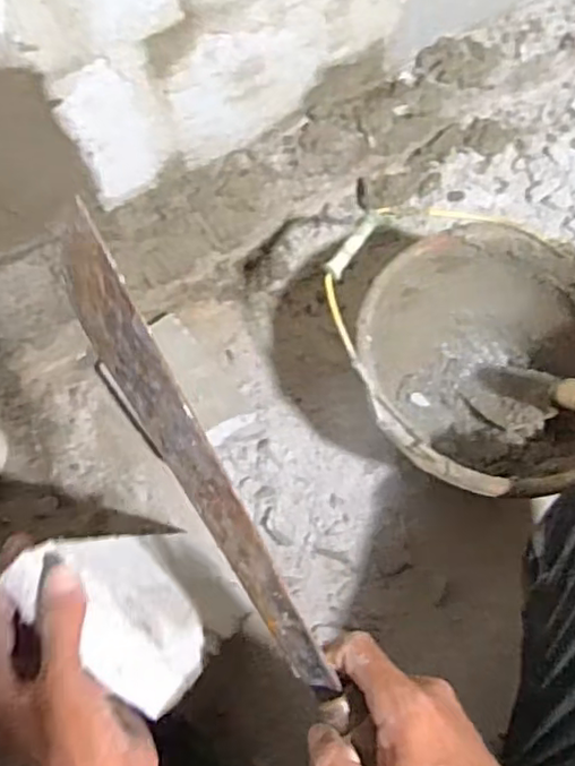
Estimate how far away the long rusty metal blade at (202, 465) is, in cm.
40.3
